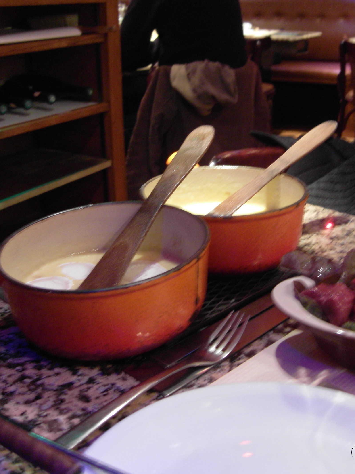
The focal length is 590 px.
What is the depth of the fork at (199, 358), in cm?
48.5
